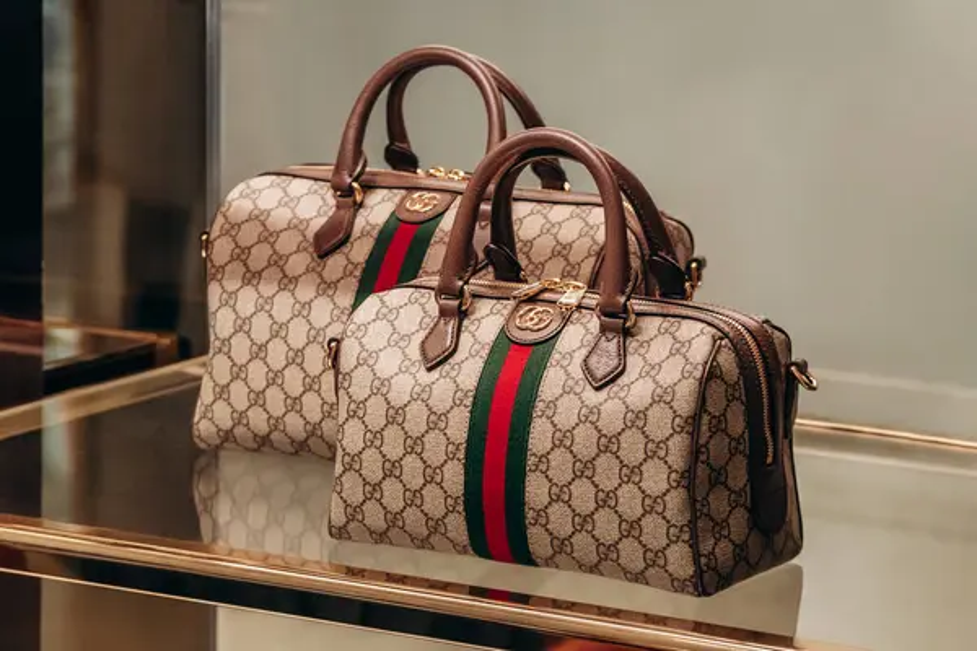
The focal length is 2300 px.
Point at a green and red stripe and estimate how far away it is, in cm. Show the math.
Pixel: (502, 450)
Edge pixels: (490, 557), (503, 331)
Size in the image = √((503 - 490)² + (557 - 331)²) = 226 px
Physical size ≈ 13.7 cm
Depth = focal length · physical size / size in the image = 2300 · 13.7 / 226 = 139.4 cm
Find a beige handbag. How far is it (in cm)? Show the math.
Pixel: (355, 256)
Edge pixels: (194, 422), (536, 124)
Size in the image = √((536 - 194)² + (422 - 124)²) = 454 px
Physical size ≈ 31.7 cm
Depth = focal length · physical size / size in the image = 2300 · 31.7 / 454 = 160.6 cm
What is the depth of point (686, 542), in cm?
134.7
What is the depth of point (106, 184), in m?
1.887
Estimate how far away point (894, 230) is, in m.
1.708
